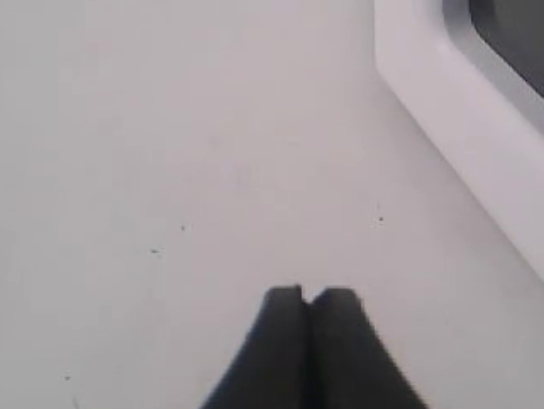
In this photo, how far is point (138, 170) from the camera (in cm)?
36.6

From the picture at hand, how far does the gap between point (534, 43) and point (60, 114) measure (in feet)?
0.754

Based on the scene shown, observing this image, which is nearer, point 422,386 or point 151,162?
point 422,386

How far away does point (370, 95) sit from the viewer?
395mm

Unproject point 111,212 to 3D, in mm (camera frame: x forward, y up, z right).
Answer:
(347, -3, -66)

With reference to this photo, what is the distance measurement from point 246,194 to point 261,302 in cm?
6.0

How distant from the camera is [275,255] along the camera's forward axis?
1.060 feet

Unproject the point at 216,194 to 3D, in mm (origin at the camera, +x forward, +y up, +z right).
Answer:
(352, 4, -23)

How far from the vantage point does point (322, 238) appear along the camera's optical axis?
1.076 feet

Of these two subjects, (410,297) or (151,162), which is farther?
(151,162)

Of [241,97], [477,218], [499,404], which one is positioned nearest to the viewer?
[499,404]

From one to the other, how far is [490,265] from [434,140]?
6.2 cm

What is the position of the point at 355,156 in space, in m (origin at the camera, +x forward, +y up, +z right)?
(0.363, 0.021, 0.036)

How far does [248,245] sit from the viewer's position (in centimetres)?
32.8

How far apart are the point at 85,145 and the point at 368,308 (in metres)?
0.157

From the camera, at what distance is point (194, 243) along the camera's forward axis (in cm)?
33.1

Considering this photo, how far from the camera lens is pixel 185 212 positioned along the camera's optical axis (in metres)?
0.344

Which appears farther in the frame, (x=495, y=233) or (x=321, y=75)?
(x=321, y=75)

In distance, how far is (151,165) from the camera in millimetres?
368

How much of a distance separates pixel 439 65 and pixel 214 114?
0.123m

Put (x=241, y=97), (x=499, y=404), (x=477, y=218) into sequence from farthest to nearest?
(x=241, y=97)
(x=477, y=218)
(x=499, y=404)

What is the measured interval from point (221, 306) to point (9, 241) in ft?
0.308

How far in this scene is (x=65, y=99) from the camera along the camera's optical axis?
1.347 ft
